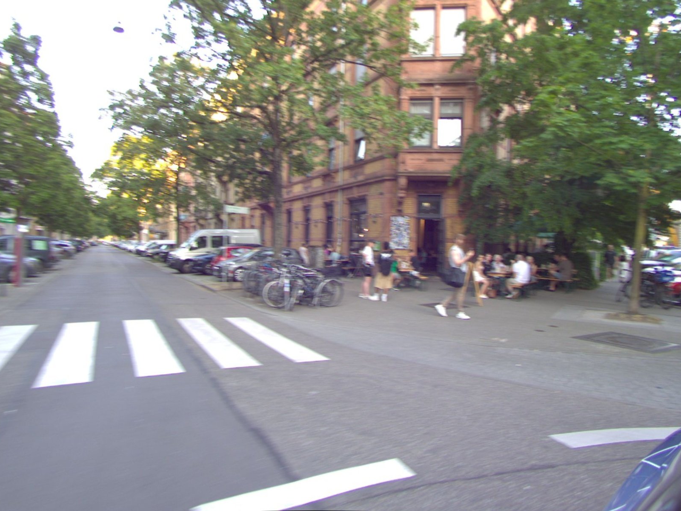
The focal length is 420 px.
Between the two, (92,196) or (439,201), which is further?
(92,196)

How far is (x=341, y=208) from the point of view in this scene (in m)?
21.9

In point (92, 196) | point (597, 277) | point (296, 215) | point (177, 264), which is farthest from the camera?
point (92, 196)

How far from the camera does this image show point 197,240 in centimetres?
2308

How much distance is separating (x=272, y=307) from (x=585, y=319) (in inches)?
278

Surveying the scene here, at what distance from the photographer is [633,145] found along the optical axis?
9998mm

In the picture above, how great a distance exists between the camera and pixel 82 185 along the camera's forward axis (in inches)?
2534

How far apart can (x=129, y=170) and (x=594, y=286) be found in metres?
29.2

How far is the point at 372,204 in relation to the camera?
19604mm

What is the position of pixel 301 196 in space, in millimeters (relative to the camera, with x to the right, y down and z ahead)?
(-2438, -3537, 26170)

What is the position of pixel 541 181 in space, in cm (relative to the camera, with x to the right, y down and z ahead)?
(703, -251, 1527)

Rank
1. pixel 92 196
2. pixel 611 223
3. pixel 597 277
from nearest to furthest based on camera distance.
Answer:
pixel 611 223, pixel 597 277, pixel 92 196

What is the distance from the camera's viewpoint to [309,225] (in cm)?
2612

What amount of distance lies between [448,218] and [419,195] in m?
1.58

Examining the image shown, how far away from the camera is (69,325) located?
7225 mm

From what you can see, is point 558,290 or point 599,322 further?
point 558,290

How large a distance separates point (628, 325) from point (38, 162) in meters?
27.8

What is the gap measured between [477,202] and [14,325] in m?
15.5

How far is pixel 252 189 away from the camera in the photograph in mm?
19972

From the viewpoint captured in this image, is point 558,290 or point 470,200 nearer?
point 558,290

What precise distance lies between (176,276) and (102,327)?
13679 mm

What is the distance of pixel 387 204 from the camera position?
18653mm

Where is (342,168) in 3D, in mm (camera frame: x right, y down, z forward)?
(84, -4307, 21798)
